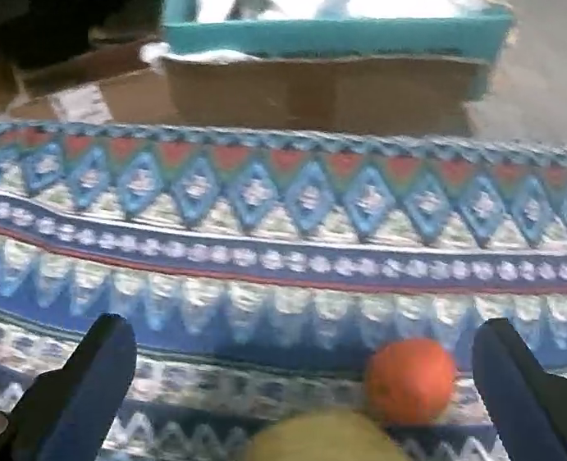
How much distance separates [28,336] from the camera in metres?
0.263

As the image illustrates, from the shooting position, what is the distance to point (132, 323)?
0.278 m

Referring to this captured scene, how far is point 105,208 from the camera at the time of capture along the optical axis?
30.8cm

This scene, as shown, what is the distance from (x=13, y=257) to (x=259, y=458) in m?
0.191

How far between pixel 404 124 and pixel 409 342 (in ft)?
1.250

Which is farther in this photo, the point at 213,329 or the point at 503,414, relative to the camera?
the point at 213,329

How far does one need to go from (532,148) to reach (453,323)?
0.449ft

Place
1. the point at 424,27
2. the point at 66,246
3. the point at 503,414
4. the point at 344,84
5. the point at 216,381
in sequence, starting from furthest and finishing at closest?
the point at 344,84 > the point at 424,27 > the point at 66,246 > the point at 216,381 > the point at 503,414

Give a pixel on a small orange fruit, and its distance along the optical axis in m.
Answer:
(411,379), 0.229 m

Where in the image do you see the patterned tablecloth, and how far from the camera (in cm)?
[325,235], 30.2 cm

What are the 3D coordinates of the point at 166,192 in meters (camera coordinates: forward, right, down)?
(0.313, -0.074, -0.023)

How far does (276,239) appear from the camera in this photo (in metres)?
0.303

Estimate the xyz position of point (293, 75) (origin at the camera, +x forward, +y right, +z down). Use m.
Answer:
(0.490, 0.009, -0.155)

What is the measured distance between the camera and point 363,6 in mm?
466

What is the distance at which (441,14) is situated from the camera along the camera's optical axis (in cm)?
45.7

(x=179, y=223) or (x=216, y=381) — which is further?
(x=179, y=223)

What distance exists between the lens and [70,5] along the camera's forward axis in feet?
2.451

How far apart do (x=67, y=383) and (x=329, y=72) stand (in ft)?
1.474

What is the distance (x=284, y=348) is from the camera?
0.277m
